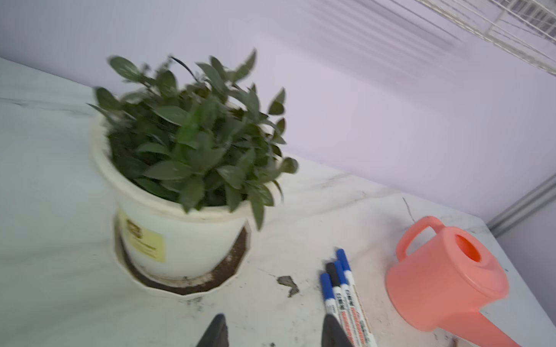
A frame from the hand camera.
- point 331,3 to point 140,300 straight line (metres): 0.436
- point 515,227 camera distance (metres): 0.664
- point 221,332 camera range (metres): 0.080
- distance camera to point 331,3 (metres): 0.386
- point 515,101 depth (from camera) (metres): 0.484
- which nearer point 374,152 or point 140,300: point 140,300
